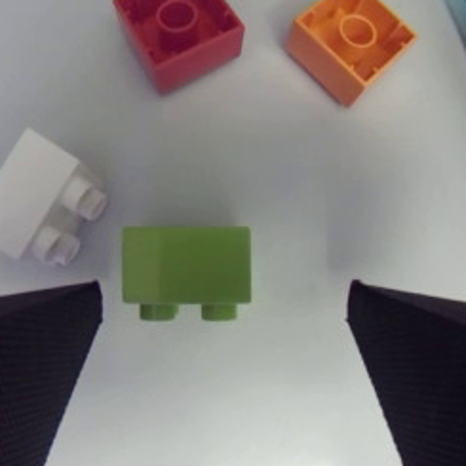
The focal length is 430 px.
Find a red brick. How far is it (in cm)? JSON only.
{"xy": [177, 23], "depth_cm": 13.8}
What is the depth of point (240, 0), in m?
0.156
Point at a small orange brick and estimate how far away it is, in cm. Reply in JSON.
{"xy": [349, 40], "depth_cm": 13.1}
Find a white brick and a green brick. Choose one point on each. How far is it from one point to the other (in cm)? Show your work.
White brick: at (35, 194), depth: about 10.5 cm
Green brick: at (187, 265), depth: about 10.2 cm
Offset in the image plane: about 4.4 cm
Depth offset = 10.5 - 10.2 = 0.3 cm
Distance = sqrt(offset in the image plane^2 + depth offset^2) = sqrt(4.4^2 + 0.3^2) = 4.4 cm
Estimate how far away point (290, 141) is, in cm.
14.4
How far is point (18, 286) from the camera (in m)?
0.129
